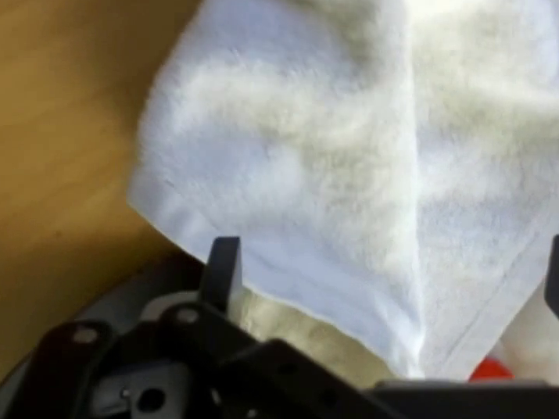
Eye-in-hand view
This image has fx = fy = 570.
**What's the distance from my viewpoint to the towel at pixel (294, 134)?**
20.7 centimeters

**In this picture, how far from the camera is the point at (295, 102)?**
20.1 centimeters

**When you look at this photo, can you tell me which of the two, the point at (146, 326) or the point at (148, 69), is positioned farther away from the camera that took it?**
the point at (148, 69)

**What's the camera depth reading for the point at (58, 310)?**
24.2 centimeters

